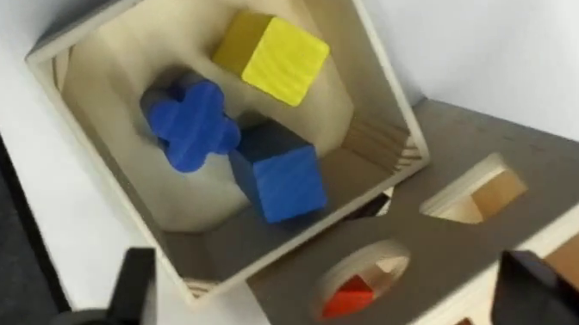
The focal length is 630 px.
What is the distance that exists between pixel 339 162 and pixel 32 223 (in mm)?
164

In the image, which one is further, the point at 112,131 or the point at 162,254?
the point at 112,131

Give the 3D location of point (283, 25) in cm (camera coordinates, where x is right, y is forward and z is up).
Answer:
(-0.3, 26.5, 5.6)

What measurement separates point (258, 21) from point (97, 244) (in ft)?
0.473

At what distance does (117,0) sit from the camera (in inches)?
9.89

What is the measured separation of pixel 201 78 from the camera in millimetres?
292

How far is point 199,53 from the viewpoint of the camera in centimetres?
31.5

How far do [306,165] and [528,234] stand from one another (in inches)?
3.73

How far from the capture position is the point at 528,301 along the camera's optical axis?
150 millimetres

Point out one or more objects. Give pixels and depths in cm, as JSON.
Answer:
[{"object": "tray", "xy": [133, 199], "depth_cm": 27.9}]

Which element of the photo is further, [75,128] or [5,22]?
[5,22]

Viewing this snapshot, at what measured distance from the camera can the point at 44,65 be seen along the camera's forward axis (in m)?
0.236

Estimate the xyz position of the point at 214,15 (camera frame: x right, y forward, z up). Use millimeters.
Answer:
(-37, 312, 72)

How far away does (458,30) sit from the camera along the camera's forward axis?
36.0 cm

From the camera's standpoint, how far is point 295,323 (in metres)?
0.257

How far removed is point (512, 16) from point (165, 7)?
19.0 centimetres

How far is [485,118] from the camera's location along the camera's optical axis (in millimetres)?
317
